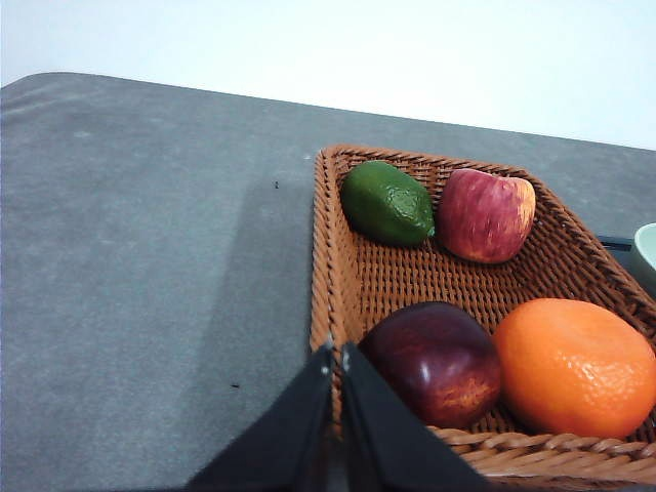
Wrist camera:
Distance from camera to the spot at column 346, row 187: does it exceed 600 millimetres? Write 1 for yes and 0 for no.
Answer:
0
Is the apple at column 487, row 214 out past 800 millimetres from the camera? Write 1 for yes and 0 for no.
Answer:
0
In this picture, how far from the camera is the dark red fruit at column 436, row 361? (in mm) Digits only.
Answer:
200
